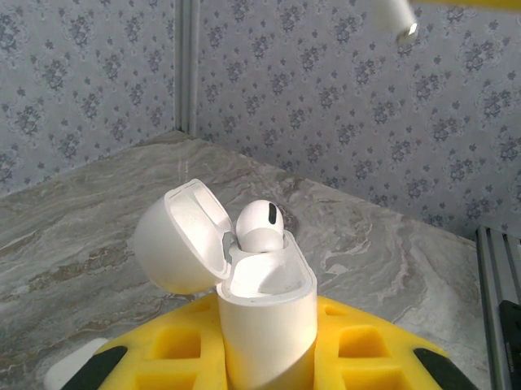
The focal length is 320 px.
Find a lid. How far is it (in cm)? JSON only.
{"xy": [183, 236], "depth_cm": 5.9}
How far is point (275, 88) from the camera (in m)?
0.72
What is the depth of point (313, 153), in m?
0.74
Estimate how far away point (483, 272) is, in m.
0.52
